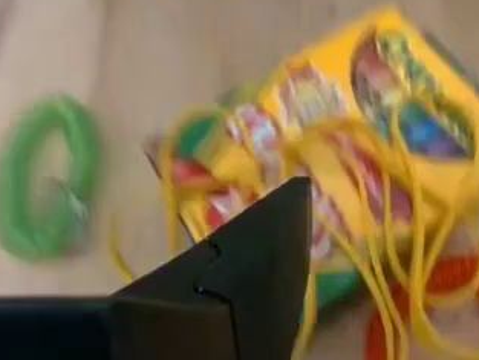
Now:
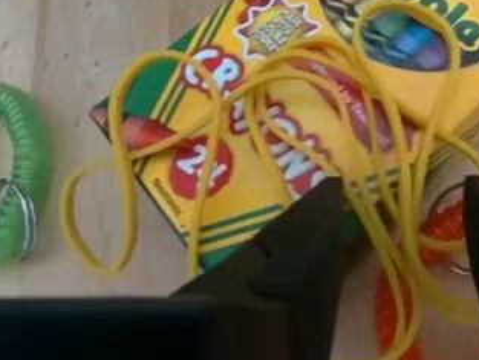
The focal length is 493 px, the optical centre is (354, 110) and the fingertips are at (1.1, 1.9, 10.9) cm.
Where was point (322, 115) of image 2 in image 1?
[341, 183]
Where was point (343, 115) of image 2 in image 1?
[360, 186]
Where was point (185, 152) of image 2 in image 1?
[221, 194]
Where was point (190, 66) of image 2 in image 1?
[233, 120]
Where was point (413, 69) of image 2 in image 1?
[423, 156]
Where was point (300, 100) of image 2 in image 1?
[324, 167]
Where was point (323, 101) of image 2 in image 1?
[344, 172]
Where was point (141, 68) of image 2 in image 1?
[190, 114]
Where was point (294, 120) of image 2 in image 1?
[317, 183]
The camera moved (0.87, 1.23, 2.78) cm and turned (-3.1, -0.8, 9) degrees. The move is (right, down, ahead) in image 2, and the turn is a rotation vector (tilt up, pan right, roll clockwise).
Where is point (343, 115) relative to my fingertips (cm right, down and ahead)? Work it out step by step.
Same point in image 1: (360, 186)
Lens distortion: small
With the camera's turn undone = (360, 186) rotated by (3.1, 0.8, -9) degrees = (376, 157)
Shift in y = 157 − 115 = 42 px
Pixels from centre = 157 − 110 = 47 px
Depth = (focal length × move down − pixels from centre × move ahead) ÷ shift = (493 × 1.23 − 47 × 2.78) ÷ 42 = (606.39 − 130.66) ÷ 42 = 475.73 ÷ 42 = 11.3 cm
Right of the camera = (x − centre x) × depth ÷ focal length = (343 − 354) × 11.3 ÷ 493 = -0.3 cm
Down from the camera = (y − centre y) × depth ÷ focal length = (115 − 110) × 11.3 ÷ 493 = 0.1 cm
Offset = (right, down, depth) − fingertips = (-0.3, 0.1, 11.3) − (1.1, 1.9, 10.9) = (-1.4, -1.8, 0.4) cm
Would the fingertips close on that exact spot? maybe
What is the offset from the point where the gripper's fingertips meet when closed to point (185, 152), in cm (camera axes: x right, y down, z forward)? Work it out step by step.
Same point in image 1: (221, 194)
Lens distortion: small
With the camera's turn undone = (221, 194) rotated by (3.1, 0.8, -9) degrees = (242, 186)
Shift in x = 242 − 185 = 57 px
Pixels from centre = 242 − 354 = -112 px
Depth = (focal length × move right − pixels from centre × move ahead) ÷ shift = (493 × 0.87 − (-112) × 2.78) ÷ 57 = (428.91 − (-311.36)) ÷ 57 = 740.27 ÷ 57 = 13.0 cm
Right of the camera = (x − centre x) × depth ÷ focal length = (185 − 354) × 13.0 ÷ 493 = -4.5 cm
Down from the camera = (y − centre y) × depth ÷ focal length = (152 − 110) × 13.0 ÷ 493 = 1.1 cm
Offset = (right, down, depth) − fingertips = (-4.5, 1.1, 13.0) − (1.1, 1.9, 10.9) = (-5.6, -0.8, 2.1) cm
Would the fingertips close on that exact spot? no
